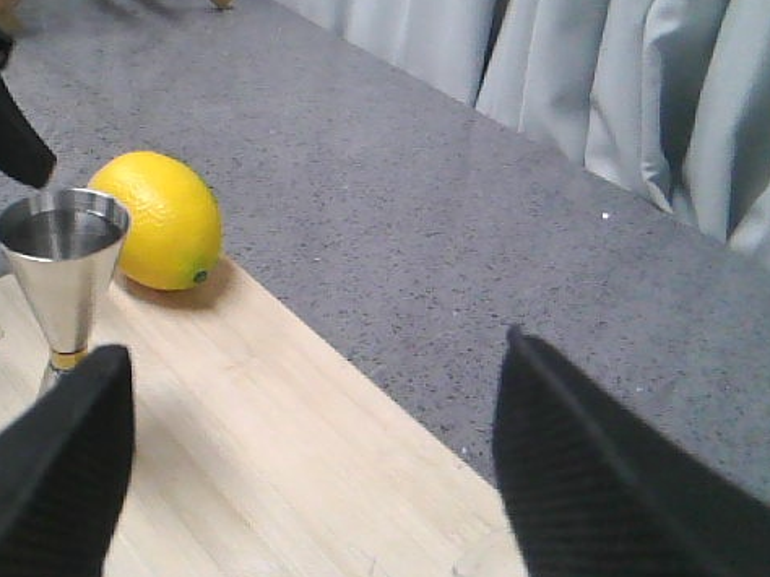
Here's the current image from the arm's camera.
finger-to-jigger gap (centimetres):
20.9
